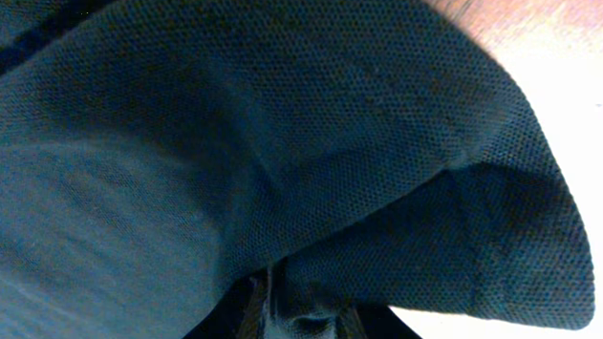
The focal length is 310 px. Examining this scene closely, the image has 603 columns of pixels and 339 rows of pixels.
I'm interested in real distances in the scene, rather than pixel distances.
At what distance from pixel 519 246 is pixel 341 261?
39 millimetres

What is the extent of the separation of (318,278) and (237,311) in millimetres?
21

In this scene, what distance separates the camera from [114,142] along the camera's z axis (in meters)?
0.08

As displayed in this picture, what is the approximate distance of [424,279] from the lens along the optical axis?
0.231 ft

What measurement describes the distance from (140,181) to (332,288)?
6.4 centimetres

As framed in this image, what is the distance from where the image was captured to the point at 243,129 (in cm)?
7.6

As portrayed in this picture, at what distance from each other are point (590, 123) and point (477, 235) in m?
0.03

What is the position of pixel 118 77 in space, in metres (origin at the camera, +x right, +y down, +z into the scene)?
(-0.042, -0.021, 0.070)

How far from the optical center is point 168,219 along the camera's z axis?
0.10 meters

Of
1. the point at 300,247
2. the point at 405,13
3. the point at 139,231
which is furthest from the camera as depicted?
the point at 139,231

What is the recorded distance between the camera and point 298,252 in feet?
0.27

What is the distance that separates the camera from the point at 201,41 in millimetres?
62

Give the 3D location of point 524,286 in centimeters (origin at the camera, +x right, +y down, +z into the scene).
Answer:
(4.9, 2.5, 6.8)

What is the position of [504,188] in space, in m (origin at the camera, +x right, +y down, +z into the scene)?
(0.045, 0.004, 0.069)

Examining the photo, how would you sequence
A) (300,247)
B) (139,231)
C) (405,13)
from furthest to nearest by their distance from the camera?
(139,231) > (300,247) > (405,13)

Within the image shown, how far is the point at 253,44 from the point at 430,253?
0.06 metres

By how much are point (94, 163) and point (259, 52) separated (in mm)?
66

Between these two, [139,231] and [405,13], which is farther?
[139,231]

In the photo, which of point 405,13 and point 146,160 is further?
point 146,160

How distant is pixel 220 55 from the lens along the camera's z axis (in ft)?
0.21

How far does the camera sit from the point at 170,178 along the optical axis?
9.0 centimetres

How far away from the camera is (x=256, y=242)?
3.22 inches
